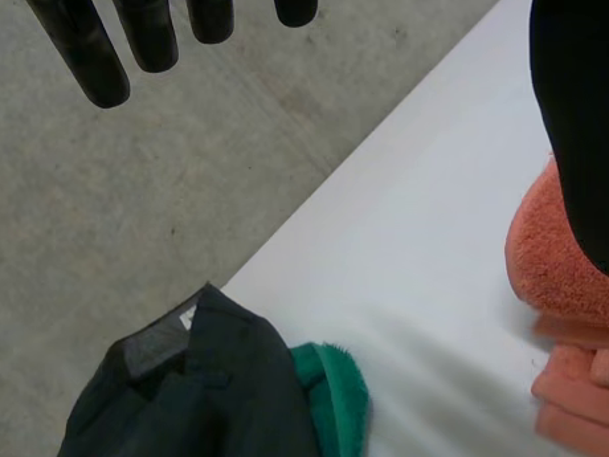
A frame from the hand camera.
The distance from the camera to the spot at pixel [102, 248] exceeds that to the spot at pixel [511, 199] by 25.9 cm.
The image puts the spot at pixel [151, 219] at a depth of 66.0 cm.
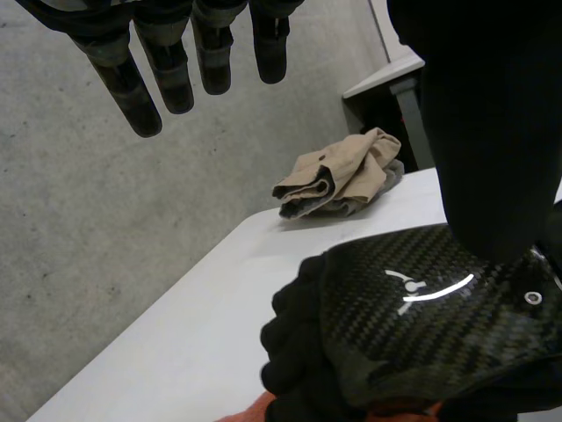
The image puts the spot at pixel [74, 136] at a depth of 64.7 cm.
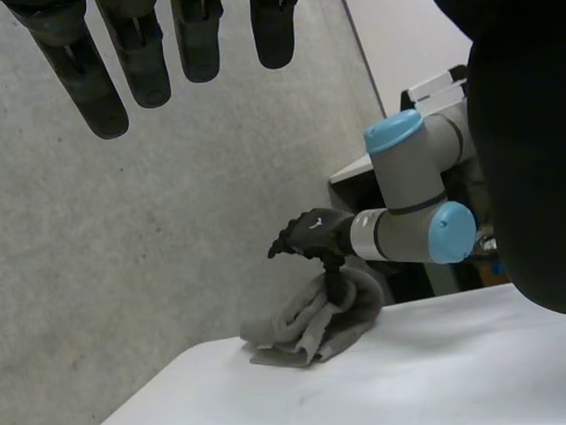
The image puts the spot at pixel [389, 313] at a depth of 68.6 cm.
